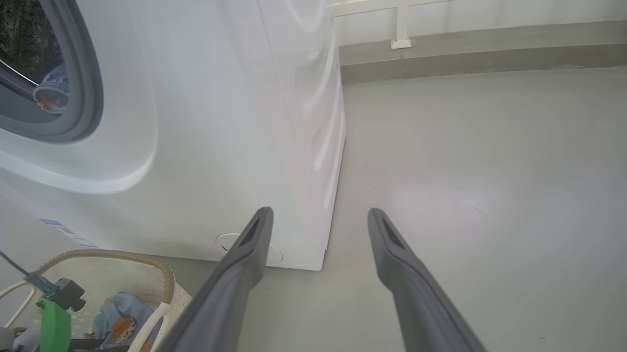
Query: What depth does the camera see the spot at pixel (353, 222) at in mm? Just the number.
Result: 485
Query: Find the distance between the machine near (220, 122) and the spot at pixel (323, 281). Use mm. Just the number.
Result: 312
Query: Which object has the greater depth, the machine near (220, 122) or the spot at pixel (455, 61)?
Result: spot at pixel (455, 61)
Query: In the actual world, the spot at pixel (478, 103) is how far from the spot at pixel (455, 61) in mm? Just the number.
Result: 220
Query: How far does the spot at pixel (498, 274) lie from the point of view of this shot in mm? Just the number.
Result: 366
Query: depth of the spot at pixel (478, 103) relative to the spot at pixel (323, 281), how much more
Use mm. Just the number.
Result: 276
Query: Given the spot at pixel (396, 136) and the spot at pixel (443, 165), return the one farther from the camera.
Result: spot at pixel (396, 136)
